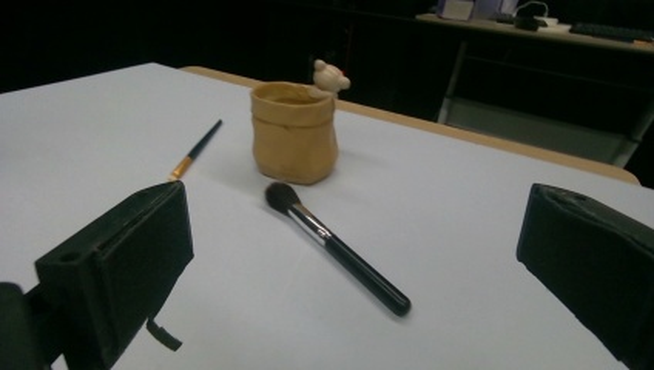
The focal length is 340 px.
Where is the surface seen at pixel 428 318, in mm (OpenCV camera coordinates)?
(62, 81, 203)

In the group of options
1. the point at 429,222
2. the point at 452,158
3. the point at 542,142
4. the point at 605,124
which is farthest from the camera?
the point at 542,142

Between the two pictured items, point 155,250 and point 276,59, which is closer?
point 155,250

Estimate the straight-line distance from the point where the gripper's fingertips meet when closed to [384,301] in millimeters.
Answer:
115

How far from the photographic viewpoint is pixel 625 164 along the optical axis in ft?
4.411

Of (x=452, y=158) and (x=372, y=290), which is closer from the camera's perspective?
(x=372, y=290)

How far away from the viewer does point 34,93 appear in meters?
0.470

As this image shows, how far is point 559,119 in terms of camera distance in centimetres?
146.3

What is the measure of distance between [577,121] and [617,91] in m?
0.163

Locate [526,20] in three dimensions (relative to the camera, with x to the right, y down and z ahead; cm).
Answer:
(67.1, -55.0, 111.5)

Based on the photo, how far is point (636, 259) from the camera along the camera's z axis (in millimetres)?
60

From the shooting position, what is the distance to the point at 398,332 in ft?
0.637

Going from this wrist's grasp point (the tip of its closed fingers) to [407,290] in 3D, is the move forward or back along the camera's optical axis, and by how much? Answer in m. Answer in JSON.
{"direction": "forward", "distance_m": 0.108}

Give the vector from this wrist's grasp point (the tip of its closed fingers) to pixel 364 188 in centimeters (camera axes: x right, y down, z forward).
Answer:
(2.8, -0.3, 20.9)

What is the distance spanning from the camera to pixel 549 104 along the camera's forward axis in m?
1.464

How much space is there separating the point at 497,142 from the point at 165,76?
557 millimetres

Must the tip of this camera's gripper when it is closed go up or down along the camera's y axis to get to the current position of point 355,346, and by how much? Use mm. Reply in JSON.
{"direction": "down", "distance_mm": 83}

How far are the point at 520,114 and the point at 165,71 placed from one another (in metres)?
1.498

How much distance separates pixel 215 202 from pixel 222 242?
53mm

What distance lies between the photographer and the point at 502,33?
0.995m

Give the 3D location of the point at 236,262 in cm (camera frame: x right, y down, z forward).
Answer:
(-6.2, 5.4, 23.2)

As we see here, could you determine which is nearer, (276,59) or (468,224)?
(468,224)

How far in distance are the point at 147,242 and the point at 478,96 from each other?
1769 mm

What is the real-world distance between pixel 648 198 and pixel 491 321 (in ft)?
0.896

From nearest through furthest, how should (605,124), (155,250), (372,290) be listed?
(155,250), (372,290), (605,124)

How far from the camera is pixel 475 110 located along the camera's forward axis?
1622 millimetres

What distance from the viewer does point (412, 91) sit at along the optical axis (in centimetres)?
172.1
